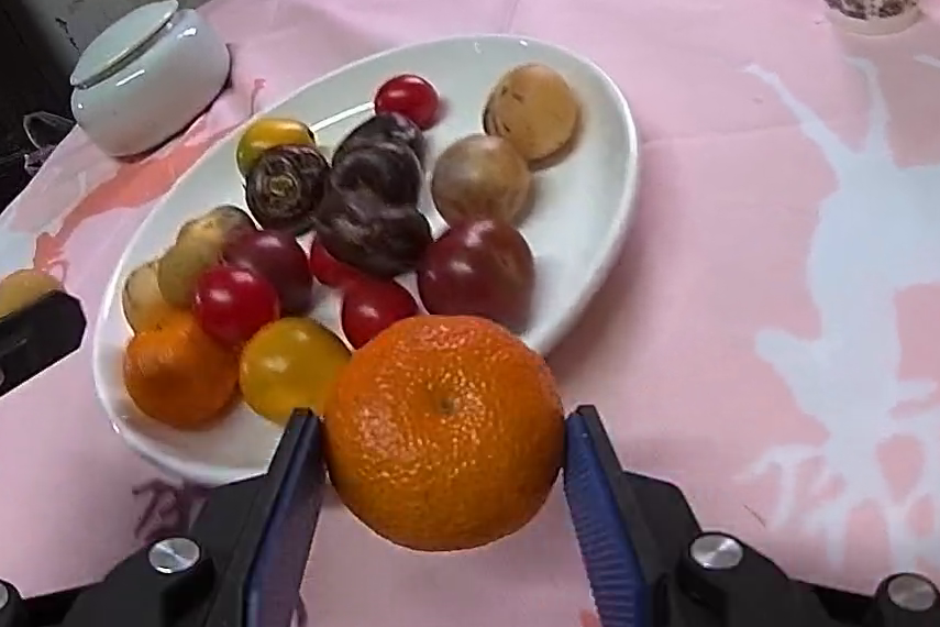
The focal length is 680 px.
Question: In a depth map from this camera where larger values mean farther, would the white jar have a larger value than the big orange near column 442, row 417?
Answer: yes

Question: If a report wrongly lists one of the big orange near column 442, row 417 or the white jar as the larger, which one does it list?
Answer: the big orange

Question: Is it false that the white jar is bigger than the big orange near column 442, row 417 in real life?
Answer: no

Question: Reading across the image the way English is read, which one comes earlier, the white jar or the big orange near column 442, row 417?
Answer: the white jar

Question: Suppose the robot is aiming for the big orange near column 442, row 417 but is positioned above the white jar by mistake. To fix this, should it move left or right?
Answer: right

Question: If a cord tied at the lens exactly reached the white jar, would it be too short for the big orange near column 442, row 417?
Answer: no

